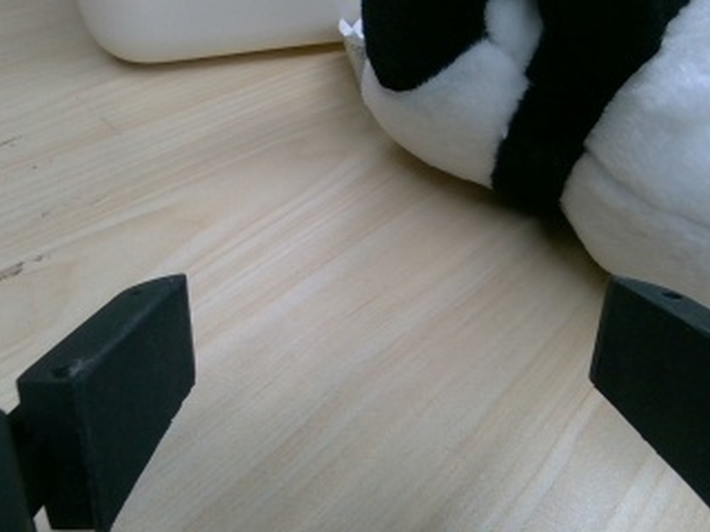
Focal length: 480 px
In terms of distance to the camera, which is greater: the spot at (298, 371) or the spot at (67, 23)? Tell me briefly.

I think the spot at (67, 23).

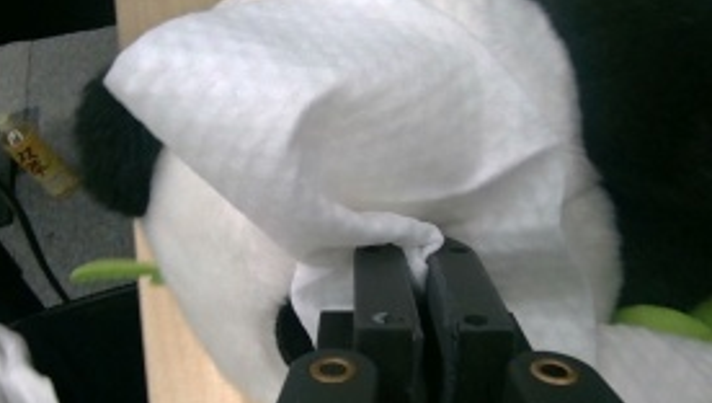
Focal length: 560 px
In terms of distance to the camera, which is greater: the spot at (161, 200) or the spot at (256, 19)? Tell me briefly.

I think the spot at (161, 200).

